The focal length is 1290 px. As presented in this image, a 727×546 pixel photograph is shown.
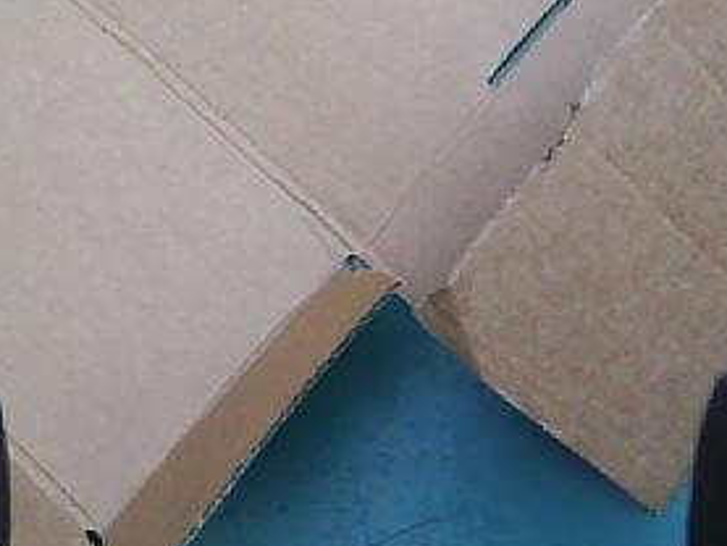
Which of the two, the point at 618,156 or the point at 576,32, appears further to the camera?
the point at 576,32

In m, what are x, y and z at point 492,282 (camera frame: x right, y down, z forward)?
(0.028, 0.002, 0.290)

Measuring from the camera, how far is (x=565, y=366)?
307mm

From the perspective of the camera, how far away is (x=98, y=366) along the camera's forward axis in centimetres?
36.2

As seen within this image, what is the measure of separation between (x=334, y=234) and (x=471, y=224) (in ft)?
0.12

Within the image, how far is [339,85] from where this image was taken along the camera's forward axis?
361 millimetres

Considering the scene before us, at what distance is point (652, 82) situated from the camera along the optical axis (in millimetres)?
282

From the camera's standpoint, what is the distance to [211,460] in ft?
1.00

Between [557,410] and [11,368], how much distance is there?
15.3 centimetres

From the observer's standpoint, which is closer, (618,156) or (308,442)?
(618,156)

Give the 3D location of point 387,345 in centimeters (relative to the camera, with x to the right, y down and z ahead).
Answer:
(0.6, 1.9, 35.5)

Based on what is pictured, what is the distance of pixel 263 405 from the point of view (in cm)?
29.9

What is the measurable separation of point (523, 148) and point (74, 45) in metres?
0.13

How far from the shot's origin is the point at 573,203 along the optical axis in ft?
0.94

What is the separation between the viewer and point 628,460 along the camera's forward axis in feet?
1.08

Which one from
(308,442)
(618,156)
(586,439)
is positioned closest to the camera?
(618,156)

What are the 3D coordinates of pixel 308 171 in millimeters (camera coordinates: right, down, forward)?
(-15, -28, 360)

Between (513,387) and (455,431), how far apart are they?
0.161 feet

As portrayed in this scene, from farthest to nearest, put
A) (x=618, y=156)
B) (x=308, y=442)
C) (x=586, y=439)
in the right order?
1. (x=308, y=442)
2. (x=586, y=439)
3. (x=618, y=156)

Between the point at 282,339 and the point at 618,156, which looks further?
the point at 282,339

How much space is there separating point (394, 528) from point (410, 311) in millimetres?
57

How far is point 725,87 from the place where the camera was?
28.8 centimetres

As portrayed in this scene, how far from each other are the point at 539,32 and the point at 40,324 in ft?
0.53
